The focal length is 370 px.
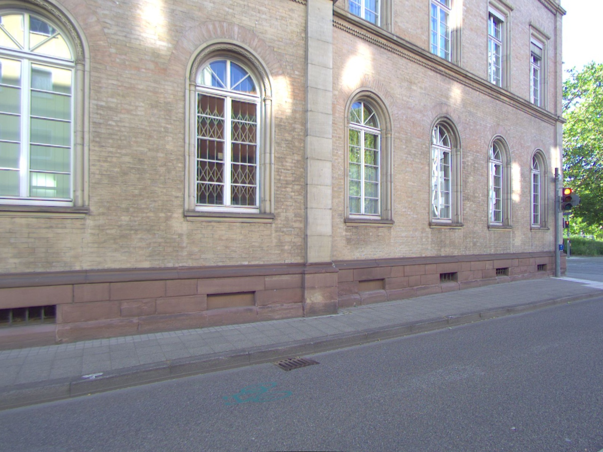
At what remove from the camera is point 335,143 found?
7.78 meters

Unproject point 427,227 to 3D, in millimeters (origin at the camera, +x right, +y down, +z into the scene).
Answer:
(3266, 48, 9579)

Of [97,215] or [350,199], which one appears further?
[350,199]

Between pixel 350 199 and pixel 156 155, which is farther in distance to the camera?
pixel 350 199

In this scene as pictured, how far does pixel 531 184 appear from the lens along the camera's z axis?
14319 mm

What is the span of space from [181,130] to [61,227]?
2187mm

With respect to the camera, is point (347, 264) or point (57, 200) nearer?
point (57, 200)

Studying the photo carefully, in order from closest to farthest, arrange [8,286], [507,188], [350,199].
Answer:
[8,286] < [350,199] < [507,188]

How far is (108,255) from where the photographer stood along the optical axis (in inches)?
216

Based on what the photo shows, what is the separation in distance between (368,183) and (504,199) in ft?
20.4

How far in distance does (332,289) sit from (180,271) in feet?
9.18

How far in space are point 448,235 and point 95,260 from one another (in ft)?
28.0

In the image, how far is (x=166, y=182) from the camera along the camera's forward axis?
586 cm

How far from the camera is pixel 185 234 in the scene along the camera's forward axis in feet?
19.7

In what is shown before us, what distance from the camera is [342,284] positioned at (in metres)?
7.74

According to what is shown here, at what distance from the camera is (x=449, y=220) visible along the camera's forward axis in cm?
1013

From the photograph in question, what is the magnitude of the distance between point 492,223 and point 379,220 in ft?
17.0

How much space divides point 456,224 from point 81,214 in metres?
9.05

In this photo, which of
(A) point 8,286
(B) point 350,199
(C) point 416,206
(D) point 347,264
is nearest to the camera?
(A) point 8,286

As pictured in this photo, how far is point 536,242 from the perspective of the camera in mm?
13580

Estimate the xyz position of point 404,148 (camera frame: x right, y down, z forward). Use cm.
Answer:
(253, -183, 910)

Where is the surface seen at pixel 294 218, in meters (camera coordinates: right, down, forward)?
(-0.13, -0.13, 6.90)

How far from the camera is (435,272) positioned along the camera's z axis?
9.69m
